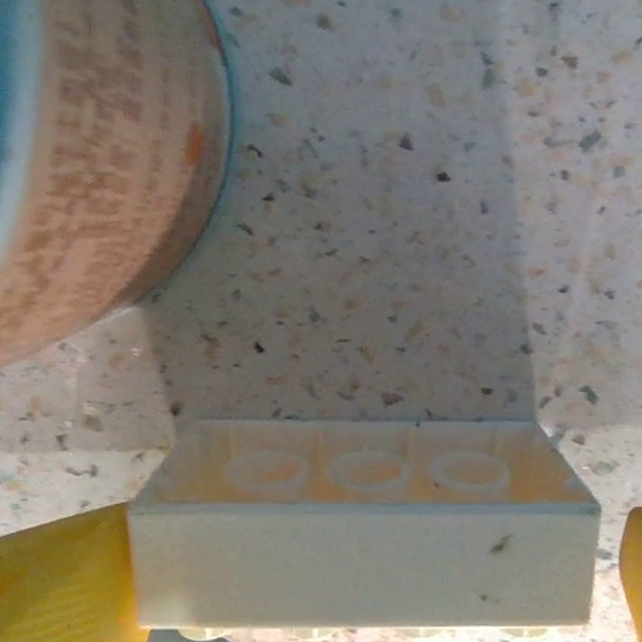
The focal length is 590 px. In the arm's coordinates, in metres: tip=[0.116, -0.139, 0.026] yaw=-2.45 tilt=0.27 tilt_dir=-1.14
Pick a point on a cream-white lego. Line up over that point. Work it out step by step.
Cream-white lego: pixel (360, 565)
Going straight down, the gripper lands at: (390, 538)
Error right in the picture ≈ -0.005 m
Error up in the picture ≈ 0.004 m
Picture right, in the arm's axes = (cos(yaw), sin(yaw)) = (cos(-2.45), sin(-2.45)) = (-0.770, -0.638)
Picture up, in the arm's axes = (-sin(yaw), cos(yaw)) = (0.638, -0.770)
Move = error right × picture right + error up × picture up = -0.005 × (-0.770, -0.638) + 0.004 × (0.638, -0.770) = (0.006, 0.000) m
Goal = tip + move = (0.116, -0.139) + (0.006, 0.000) = (0.122, -0.139) m
Length of the move = √(0.006² + 0.000²) = 0.006 m
Lined up before the move (within 0.02 m)? 0.006 < 0.02, so yes
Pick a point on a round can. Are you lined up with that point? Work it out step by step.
Round can: pixel (49, 155)
Going straight down, the gripper lands at: (390, 538)
Error right in the picture ≈ -0.028 m
Error up in the picture ≈ 0.056 m
Picture right, in the arm's axes = (cos(yaw), sin(yaw)) = (cos(-2.45), sin(-2.45)) = (-0.770, -0.638)
Picture up, in the arm's axes = (-sin(yaw), cos(yaw)) = (0.638, -0.770)
Move = error right × picture right + error up × picture up = -0.028 × (-0.770, -0.638) + 0.056 × (0.638, -0.770) = (0.057, -0.025) m
Goal = tip + move = (0.116, -0.139) + (0.057, -0.025) = (0.173, -0.164) m
Length of the move = √(0.057² + (-0.025)²) = 0.062 m
Lined up (within 0.02 m)? 0.062 ≥ 0.02, so no
